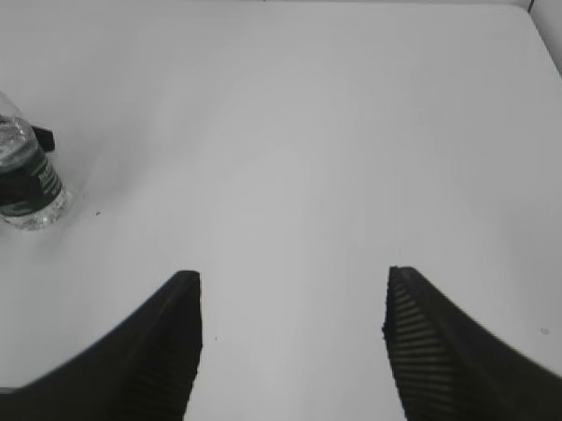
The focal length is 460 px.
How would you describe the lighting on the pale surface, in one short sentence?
The lighting is soft and fairly even, with only faint shadows.

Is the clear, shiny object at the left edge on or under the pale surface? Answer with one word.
On

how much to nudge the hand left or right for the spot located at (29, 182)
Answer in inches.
I'd say 9 in left.

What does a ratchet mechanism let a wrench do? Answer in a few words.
Turn a fastener without being repositioned

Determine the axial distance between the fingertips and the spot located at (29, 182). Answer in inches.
The spot located at (29, 182) is 10 in ahead.

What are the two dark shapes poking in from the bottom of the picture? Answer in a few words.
The gripper's fingers

